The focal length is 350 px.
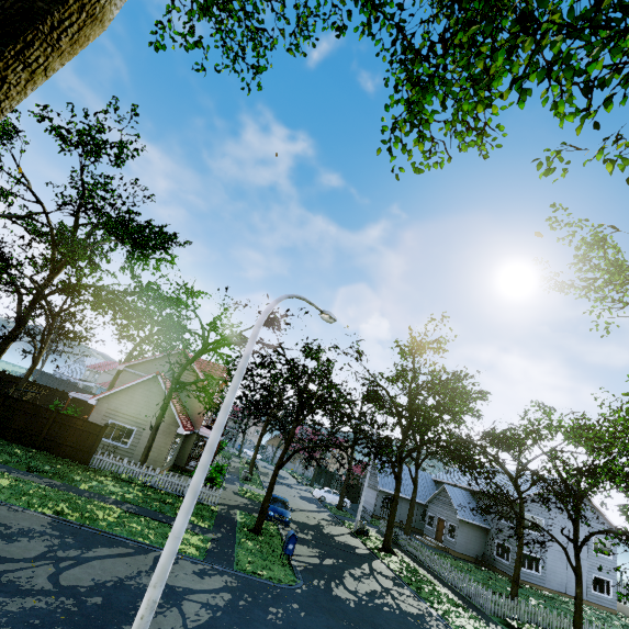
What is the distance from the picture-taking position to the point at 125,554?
11943mm

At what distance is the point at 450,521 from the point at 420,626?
23.6 metres

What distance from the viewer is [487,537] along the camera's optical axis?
33546mm

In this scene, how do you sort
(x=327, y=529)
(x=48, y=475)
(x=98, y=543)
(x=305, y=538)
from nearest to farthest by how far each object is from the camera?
(x=98, y=543) < (x=48, y=475) < (x=305, y=538) < (x=327, y=529)

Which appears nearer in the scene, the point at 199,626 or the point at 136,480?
the point at 199,626

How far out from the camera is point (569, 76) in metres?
4.65

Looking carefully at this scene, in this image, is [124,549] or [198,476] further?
[124,549]

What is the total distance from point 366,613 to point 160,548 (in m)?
8.40

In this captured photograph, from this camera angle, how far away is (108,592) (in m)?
9.48

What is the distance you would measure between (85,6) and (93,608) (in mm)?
12191

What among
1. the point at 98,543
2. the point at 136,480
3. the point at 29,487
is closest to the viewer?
the point at 98,543

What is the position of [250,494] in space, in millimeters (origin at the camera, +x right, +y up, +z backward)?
(-5435, -15336, -29878)

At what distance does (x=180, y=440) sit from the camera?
28.4m

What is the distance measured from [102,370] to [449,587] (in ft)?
257

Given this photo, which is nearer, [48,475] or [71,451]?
[48,475]

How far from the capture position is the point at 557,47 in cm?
459

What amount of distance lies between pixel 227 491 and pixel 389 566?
13.2 meters

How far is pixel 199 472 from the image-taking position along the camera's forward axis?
22.8ft

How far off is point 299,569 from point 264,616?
5.87 meters

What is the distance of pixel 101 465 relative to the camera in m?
21.8

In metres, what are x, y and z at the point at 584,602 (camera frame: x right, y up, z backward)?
(22.94, -24.46, -30.01)

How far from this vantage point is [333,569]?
1791 centimetres

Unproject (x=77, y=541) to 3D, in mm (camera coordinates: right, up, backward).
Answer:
(-7943, -7612, -11724)
